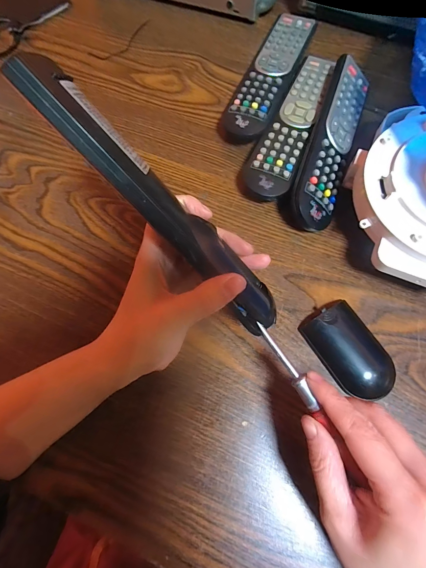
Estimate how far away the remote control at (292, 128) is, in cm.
31.3
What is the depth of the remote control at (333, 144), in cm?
29.5
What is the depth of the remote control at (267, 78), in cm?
33.7
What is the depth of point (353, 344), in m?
0.24
